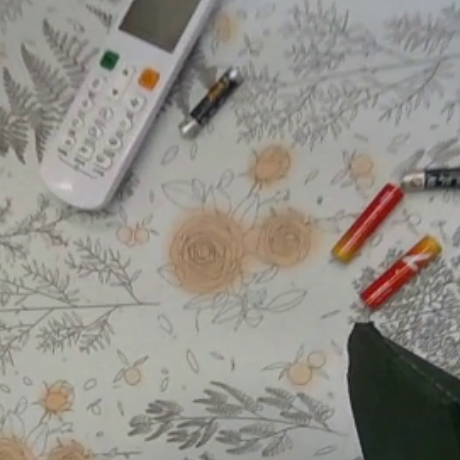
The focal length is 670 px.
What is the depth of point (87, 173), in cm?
35.3
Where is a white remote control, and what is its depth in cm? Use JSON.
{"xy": [90, 151], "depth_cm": 35.2}
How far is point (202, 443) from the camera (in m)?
0.343
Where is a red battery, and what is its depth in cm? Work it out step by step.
Position in the image: (415, 260)
Endpoints: (365, 304), (436, 241)
Size in the image = sqrt((436 - 365)**2 + (304 - 241)**2) = 95 px
Physical size ~ 4.3 cm
Distance = focal length * physical size / size in the image = 670 * 4.3 / 95 = 30.3 cm
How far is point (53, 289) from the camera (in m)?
0.379
